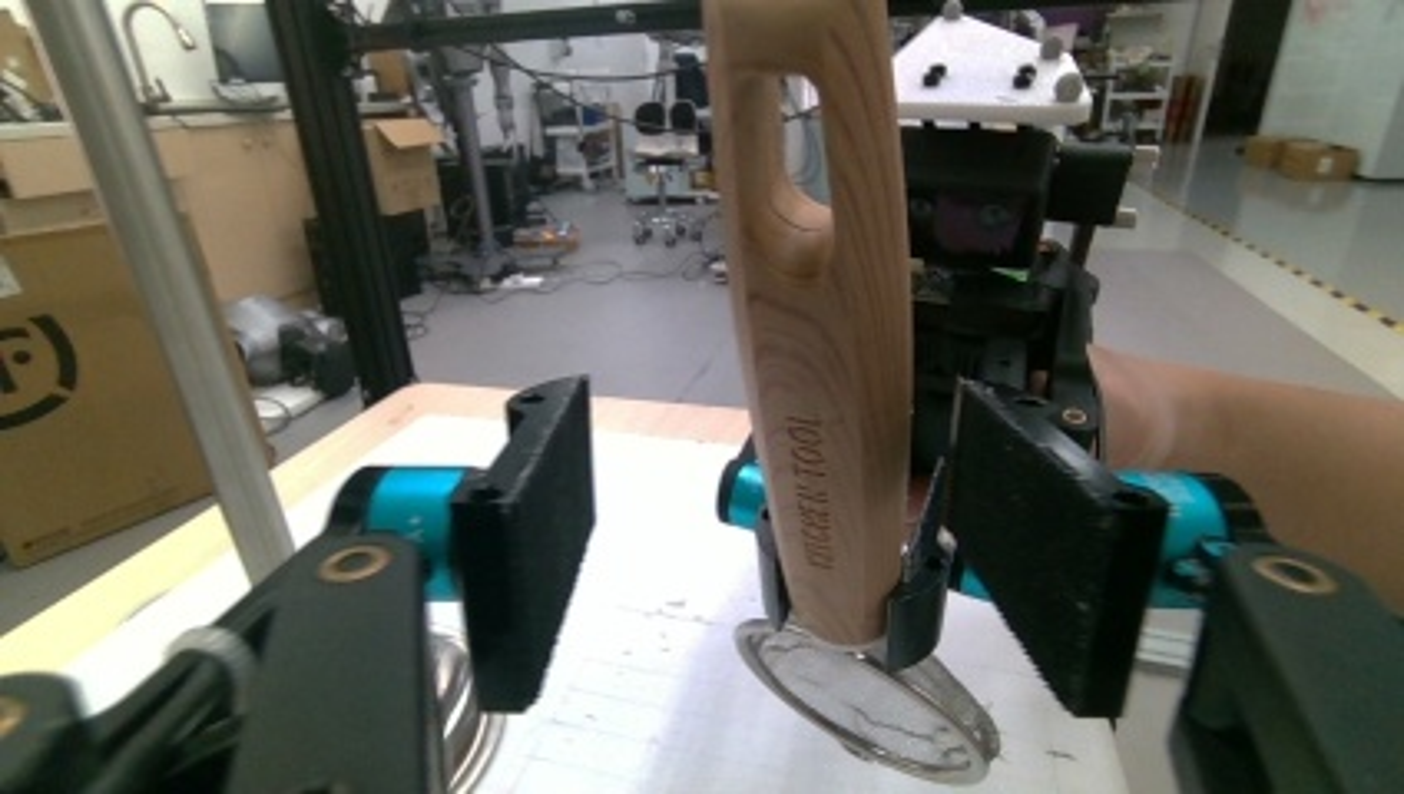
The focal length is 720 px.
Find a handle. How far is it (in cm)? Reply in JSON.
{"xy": [816, 256], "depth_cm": 9.6}
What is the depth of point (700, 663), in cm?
35.8
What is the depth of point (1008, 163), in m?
0.17
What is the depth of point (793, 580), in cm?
13.7
